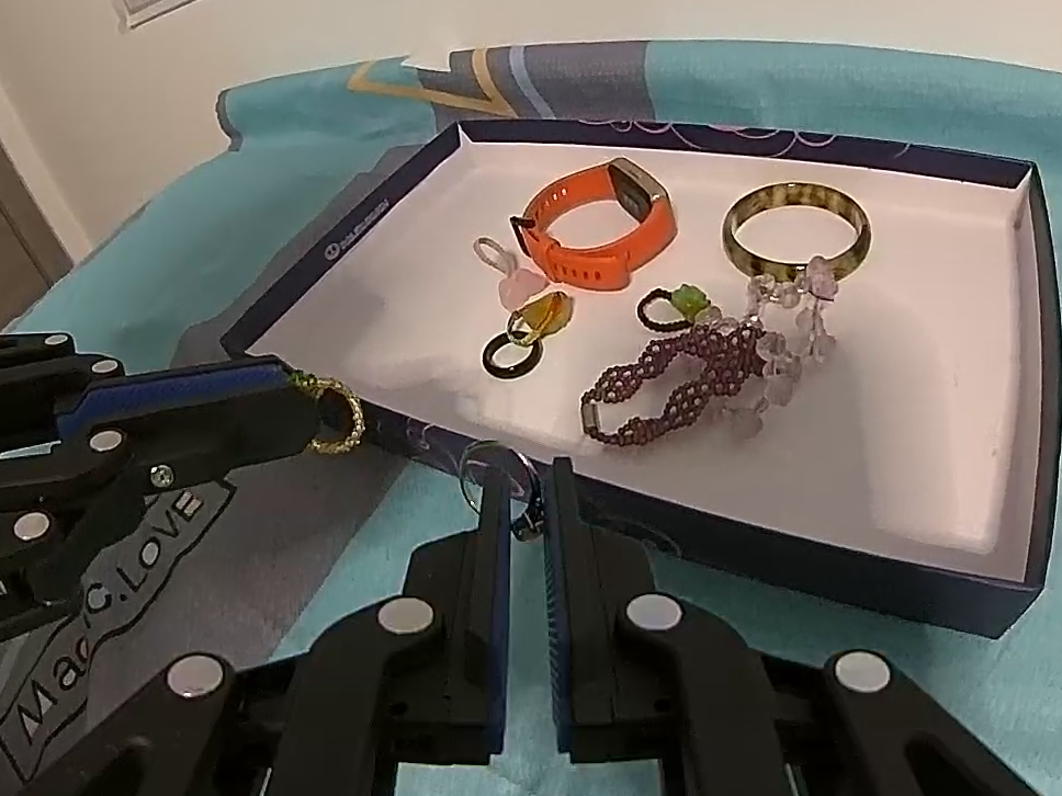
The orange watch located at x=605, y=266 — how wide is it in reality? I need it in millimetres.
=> 61
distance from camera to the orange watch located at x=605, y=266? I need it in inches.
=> 10.1
